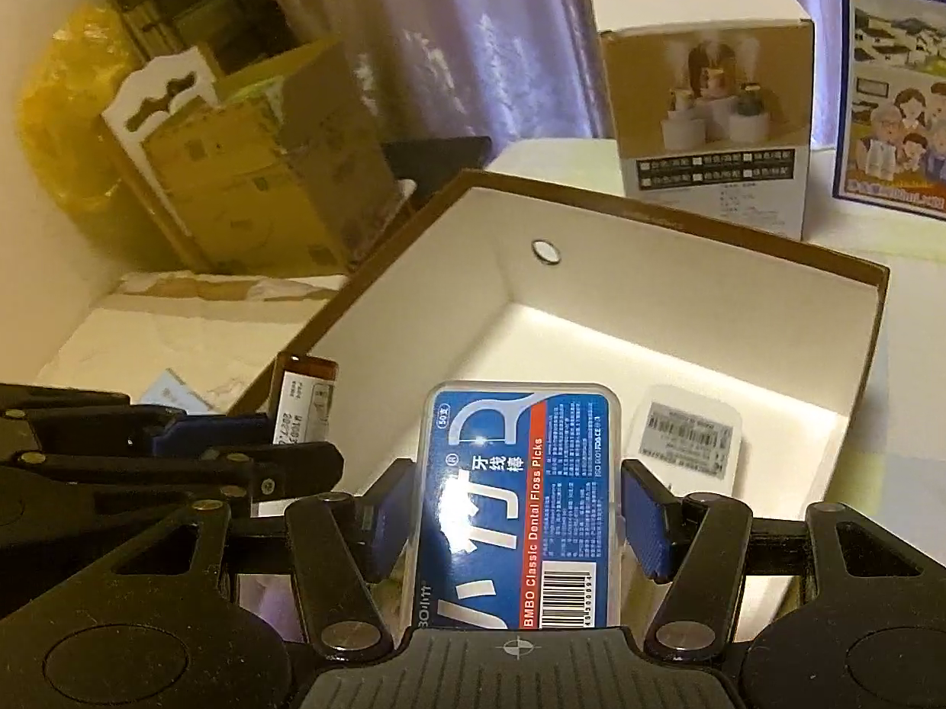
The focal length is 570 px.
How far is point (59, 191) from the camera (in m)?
0.992
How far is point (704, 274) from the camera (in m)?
0.286
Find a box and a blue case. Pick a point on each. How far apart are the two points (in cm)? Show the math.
Box: at (707, 59), depth ≈ 29.5 cm
Blue case: at (516, 538), depth ≈ 12.3 cm
Gap across the image ≈ 23.5 cm
Depth gap = 29.5 - 12.3 = 17.2 cm
Straight-line distance = √(gap across the image² + depth gap²) = √(23.5² + 17.2²) = 29.1 cm
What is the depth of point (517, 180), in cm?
32.5
